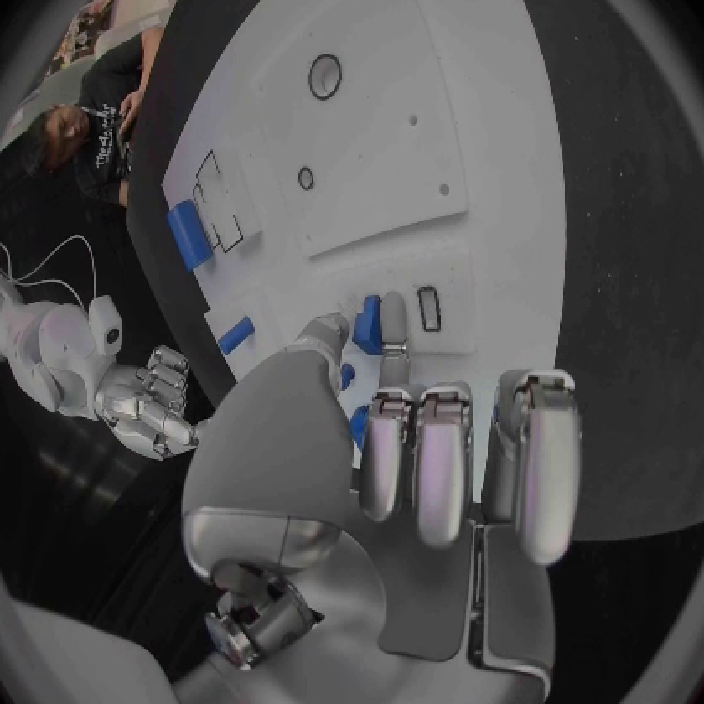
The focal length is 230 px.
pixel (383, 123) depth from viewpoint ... 9 cm
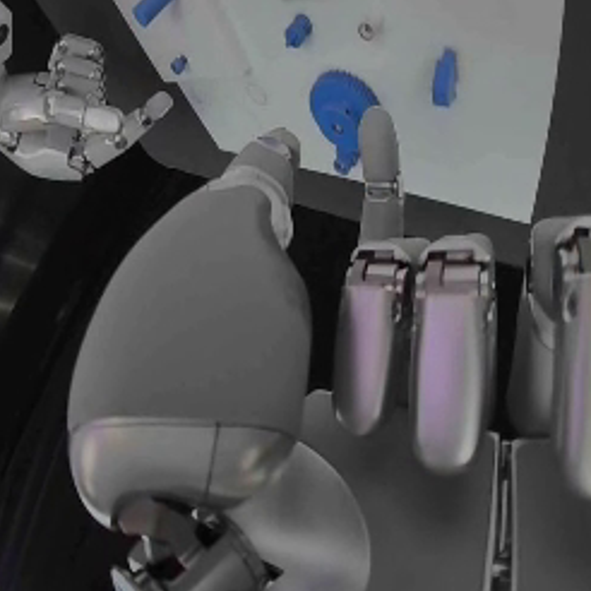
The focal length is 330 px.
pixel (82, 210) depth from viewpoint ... 115 cm
